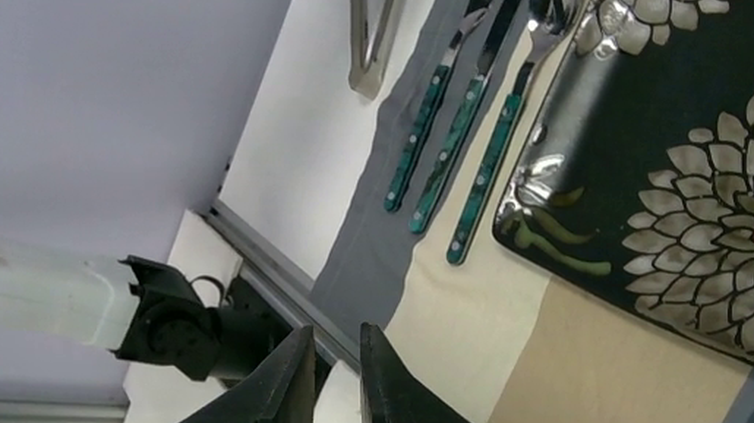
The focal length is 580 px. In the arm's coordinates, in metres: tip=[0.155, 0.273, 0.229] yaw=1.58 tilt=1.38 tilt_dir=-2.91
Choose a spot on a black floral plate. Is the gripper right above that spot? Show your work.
Black floral plate: at (665, 188)
Where the gripper would land: (669, 411)
Offset right in the picture ~ 0.024 m
Offset up in the picture ~ 0.105 m
Picture right, in the arm's axes = (cos(yaw), sin(yaw)) = (cos(1.58), sin(1.58)) = (-0.009, 1.000)
Picture up, in the arm's axes = (-sin(yaw), cos(yaw)) = (-1.000, -0.009)
Move = offset right * picture right + offset up * picture up = 0.024 * (-0.009, 1.000) + 0.105 * (-1.000, -0.009) = (-0.105, 0.023) m
New position = tip + move = (0.155, 0.273) + (-0.105, 0.023) = (0.050, 0.296) m
Distance to move = sqrt((-0.105)**2 + 0.023**2) = 0.107 m
Lined up (within 0.02 m)? 0.107 >= 0.02, so no
